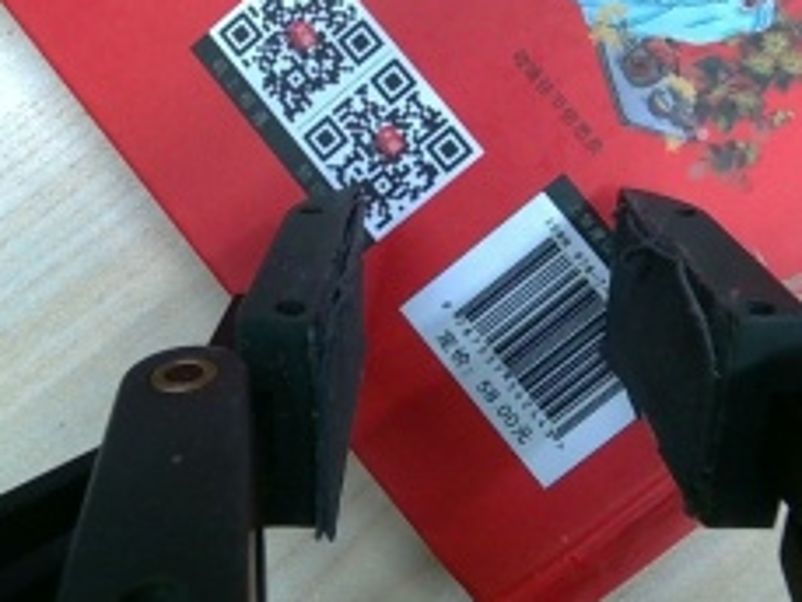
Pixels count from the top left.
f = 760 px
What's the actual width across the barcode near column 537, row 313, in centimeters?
2.0 centimeters
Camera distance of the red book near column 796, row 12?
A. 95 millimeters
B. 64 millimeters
A.
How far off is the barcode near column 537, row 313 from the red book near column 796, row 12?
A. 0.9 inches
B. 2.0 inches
B.
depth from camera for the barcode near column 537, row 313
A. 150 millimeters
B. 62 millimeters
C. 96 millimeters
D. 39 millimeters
C.
